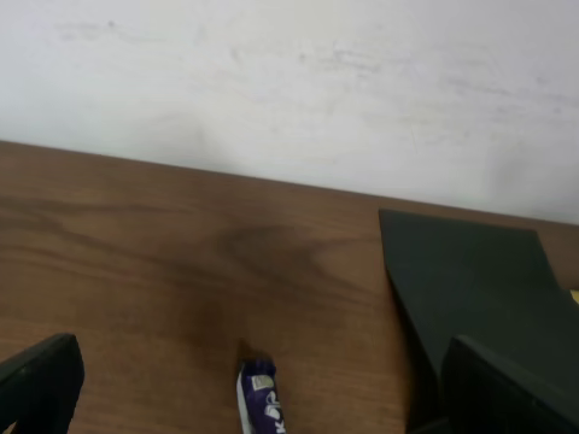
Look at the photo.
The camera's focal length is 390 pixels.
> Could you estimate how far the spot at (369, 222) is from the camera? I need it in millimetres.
approximately 468 millimetres
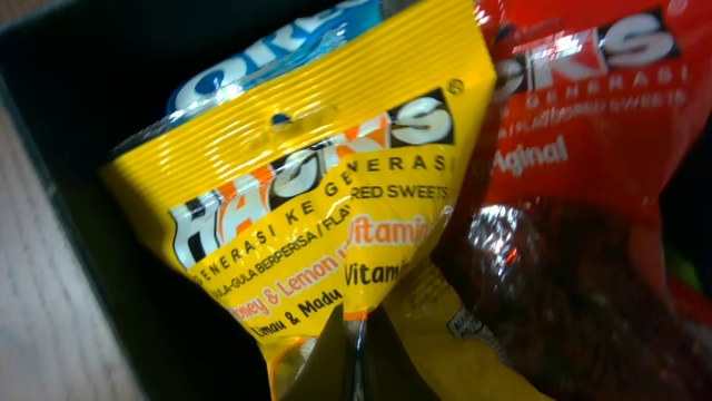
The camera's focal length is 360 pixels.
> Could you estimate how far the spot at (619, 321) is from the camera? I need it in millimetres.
approximately 90 millimetres
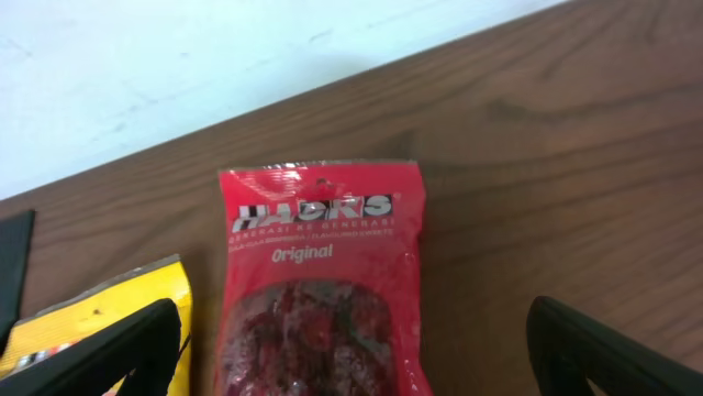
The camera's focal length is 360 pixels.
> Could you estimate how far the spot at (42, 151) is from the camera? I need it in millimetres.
approximately 273 millimetres
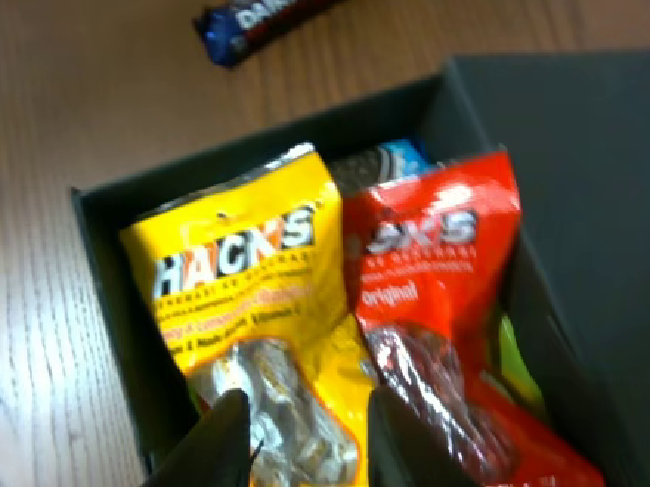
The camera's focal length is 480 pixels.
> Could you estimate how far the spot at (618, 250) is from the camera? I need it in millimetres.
approximately 234 millimetres
